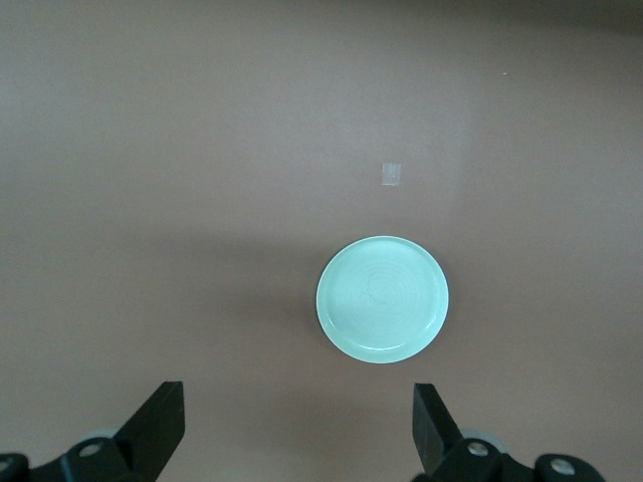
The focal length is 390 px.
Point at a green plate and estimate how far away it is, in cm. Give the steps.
Pixel: (383, 290)
Opposite edges: (316, 299), (447, 299)
Span in the image = 447 - 316 = 131 px
Physical span ~ 18.3 cm
Distance from the camera = focal length * physical span / span in the image = 390 * 18.3 / 131 = 54.5 cm
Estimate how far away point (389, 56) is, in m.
0.50
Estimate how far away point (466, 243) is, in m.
0.54
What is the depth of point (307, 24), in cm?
49.5
